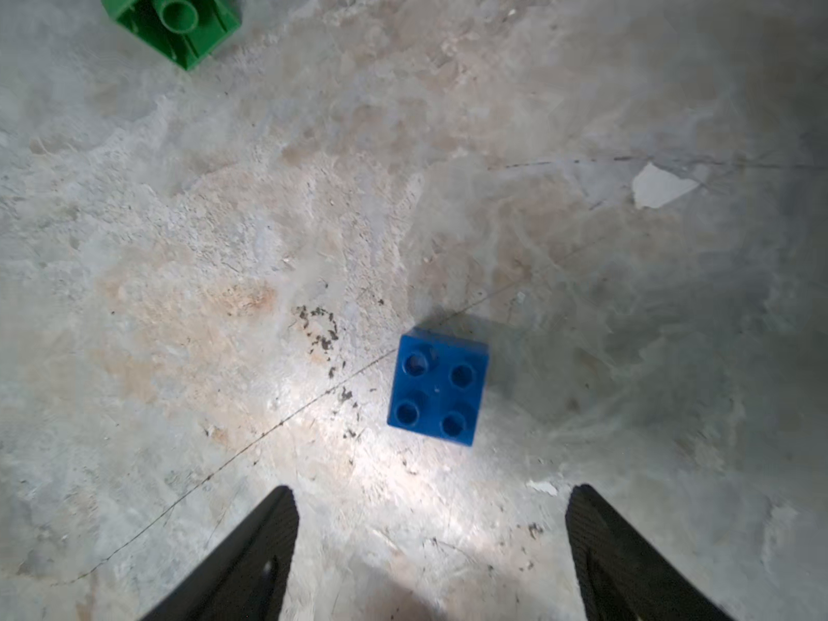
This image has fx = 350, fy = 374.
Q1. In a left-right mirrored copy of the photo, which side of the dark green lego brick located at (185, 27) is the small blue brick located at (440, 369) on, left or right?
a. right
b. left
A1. b

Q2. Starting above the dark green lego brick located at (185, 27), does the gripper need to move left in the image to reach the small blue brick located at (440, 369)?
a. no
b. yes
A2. a

